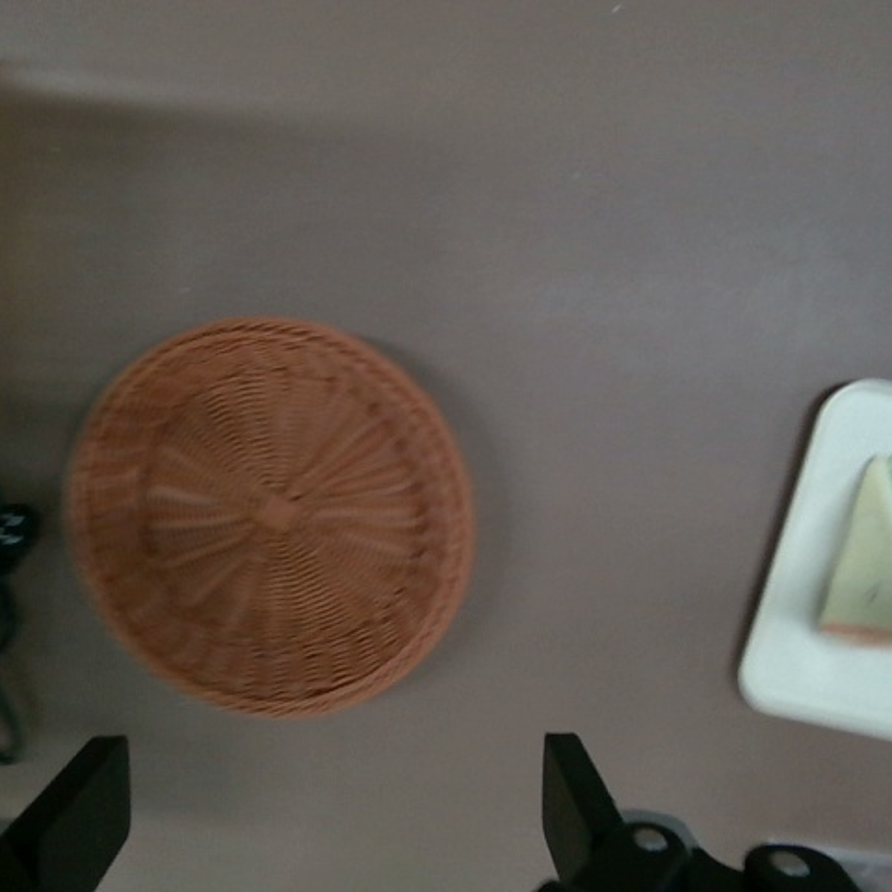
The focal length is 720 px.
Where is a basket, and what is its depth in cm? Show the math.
Location: (270, 493)
Opposite edges: (127, 371), (417, 661)
Span in pixels = √((417 − 127)² + (661 − 371)²) = 410 px
True span ≈ 28.9 cm
Depth = focal length × true span / span in pixels = 720 × 28.9 / 410 = 50.8 cm
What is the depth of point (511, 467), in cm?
54.7
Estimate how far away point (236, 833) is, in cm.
60.7
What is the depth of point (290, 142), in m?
0.518
